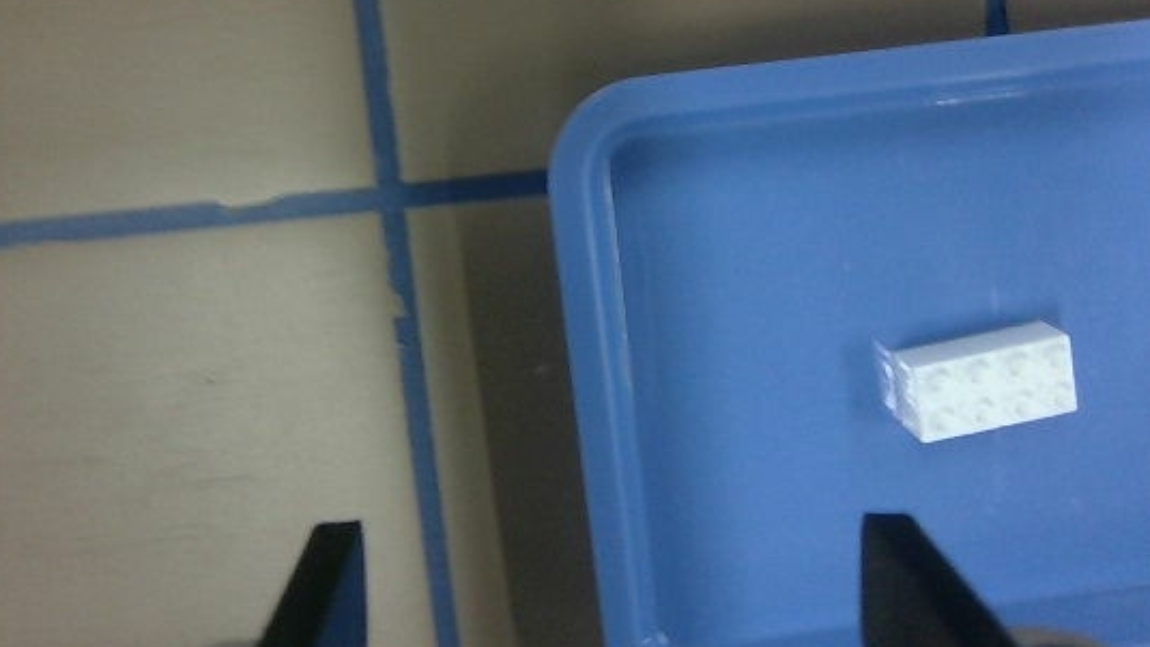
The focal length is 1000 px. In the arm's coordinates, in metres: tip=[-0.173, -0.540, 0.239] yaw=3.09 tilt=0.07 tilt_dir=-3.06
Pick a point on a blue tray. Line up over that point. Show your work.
Blue tray: at (766, 220)
Where the gripper would land: (524, 281)
Gap right in the image ≈ 0.097 m
Gap up in the image ≈ 0.022 m
Image right, in the arm's axes = (cos(yaw), sin(yaw)) = (cos(3.09), sin(3.09)) = (-0.999, 0.052)
Image up, in the arm's axes = (-sin(yaw), cos(yaw)) = (-0.052, -0.999)
Move = gap right × image right + gap up × image up = 0.097 × (-0.999, 0.052) + 0.022 × (-0.052, -0.999) = (-0.098, -0.017) m
Target = tip + move = (-0.173, -0.540) + (-0.098, -0.017) = (-0.271, -0.557) m
Distance to move = √((-0.098)² + (-0.017)²) = 0.099 m
Already lined up (within 0.02 m)? 0.099 ≥ 0.02, so no
